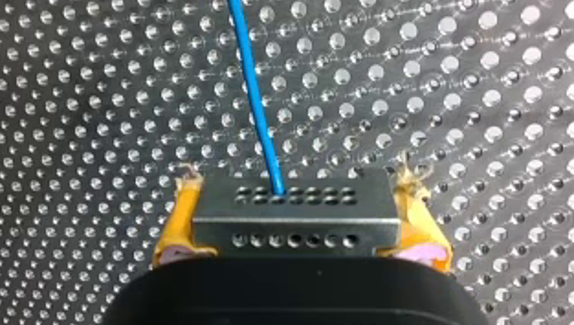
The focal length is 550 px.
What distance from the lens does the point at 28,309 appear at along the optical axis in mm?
491

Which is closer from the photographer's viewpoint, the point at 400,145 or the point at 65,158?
the point at 400,145

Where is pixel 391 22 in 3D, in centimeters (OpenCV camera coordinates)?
(5.6, -7.5, 29.6)

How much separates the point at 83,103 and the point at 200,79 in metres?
0.097

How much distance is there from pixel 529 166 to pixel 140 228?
270 mm

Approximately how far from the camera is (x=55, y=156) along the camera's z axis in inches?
16.34

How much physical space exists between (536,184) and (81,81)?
29.8cm

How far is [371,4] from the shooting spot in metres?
0.297

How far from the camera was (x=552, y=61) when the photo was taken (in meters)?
0.275

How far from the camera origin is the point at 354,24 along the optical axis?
305 mm

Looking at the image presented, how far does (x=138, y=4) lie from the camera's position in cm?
34.6

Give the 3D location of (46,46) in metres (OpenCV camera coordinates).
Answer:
(-0.165, -0.080, 0.383)

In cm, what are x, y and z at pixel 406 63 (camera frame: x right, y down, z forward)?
(6.5, -5.4, 30.1)

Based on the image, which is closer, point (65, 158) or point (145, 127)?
point (145, 127)

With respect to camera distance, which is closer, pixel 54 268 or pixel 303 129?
pixel 303 129

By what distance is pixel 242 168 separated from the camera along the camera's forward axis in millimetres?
361

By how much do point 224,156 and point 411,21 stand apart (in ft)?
0.483

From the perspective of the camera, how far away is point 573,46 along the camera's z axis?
0.270 meters

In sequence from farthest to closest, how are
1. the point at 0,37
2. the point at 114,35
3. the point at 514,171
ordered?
the point at 0,37 > the point at 114,35 > the point at 514,171

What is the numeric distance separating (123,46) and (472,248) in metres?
0.253

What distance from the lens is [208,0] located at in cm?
32.9

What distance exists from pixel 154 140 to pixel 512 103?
228 millimetres

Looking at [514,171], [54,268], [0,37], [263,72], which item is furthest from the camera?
[54,268]
